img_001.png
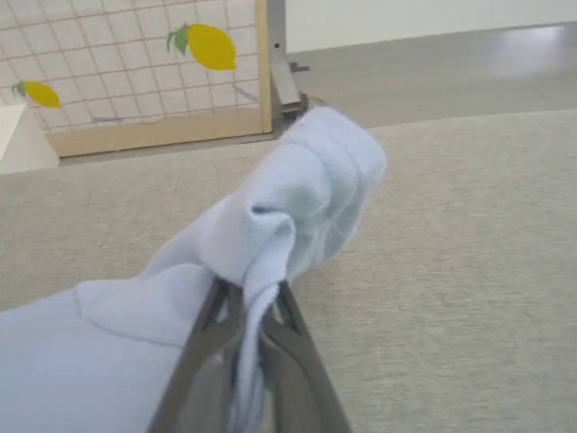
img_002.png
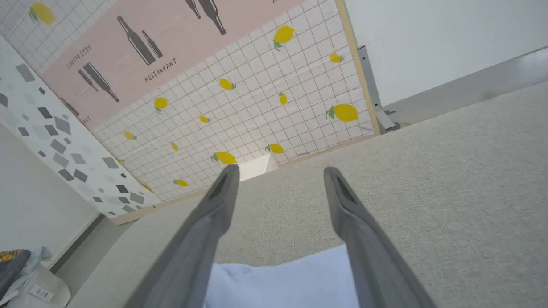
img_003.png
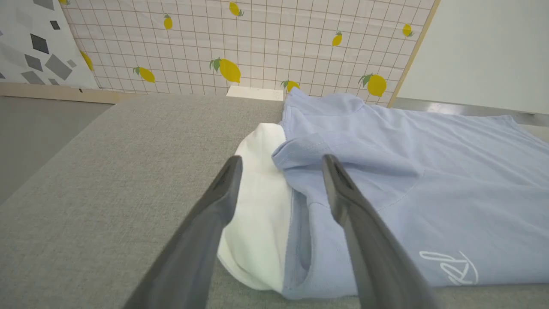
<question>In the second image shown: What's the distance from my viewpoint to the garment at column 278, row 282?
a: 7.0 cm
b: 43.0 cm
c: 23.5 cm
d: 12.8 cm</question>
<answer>c: 23.5 cm</answer>
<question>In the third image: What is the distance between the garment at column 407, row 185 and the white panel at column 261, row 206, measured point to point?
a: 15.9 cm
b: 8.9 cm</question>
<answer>a: 15.9 cm</answer>
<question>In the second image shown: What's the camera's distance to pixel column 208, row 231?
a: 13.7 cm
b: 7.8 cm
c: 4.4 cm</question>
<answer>b: 7.8 cm</answer>
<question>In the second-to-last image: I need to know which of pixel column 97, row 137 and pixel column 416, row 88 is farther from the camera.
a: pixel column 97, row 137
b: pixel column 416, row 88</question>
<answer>a: pixel column 97, row 137</answer>
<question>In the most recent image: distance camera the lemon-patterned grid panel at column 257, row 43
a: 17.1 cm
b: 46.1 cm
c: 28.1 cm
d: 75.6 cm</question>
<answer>d: 75.6 cm</answer>
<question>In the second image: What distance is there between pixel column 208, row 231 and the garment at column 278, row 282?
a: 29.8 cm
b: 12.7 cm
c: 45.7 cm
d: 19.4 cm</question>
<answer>d: 19.4 cm</answer>
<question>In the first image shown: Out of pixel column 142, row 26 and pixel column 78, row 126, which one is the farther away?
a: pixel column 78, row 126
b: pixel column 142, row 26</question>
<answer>a: pixel column 78, row 126</answer>
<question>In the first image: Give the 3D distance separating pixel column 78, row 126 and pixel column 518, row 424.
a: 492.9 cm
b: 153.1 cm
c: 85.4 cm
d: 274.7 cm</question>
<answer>c: 85.4 cm</answer>
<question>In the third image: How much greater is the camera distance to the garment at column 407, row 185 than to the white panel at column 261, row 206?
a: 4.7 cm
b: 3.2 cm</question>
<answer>b: 3.2 cm</answer>
